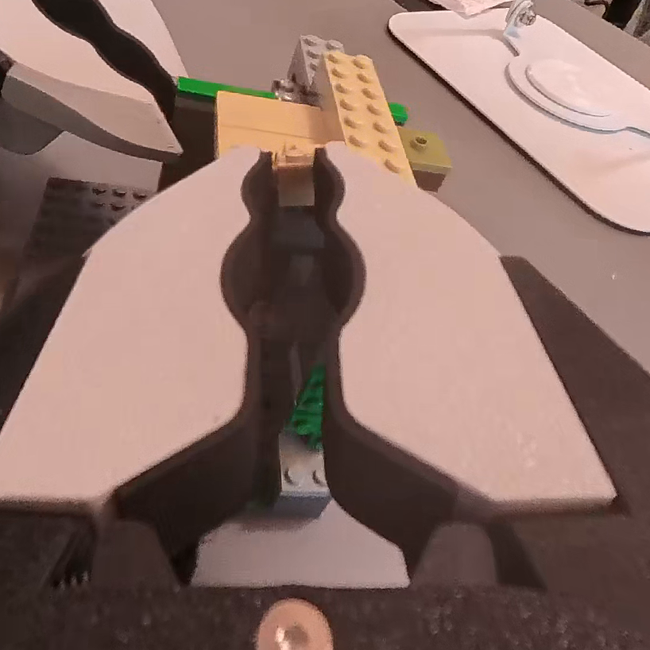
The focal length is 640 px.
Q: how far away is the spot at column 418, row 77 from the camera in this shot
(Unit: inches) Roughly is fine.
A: Roughly 15 inches.
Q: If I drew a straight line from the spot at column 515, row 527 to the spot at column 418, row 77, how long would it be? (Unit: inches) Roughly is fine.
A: Roughly 14 inches.
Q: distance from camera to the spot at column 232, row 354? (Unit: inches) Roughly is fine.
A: Roughly 3 inches.
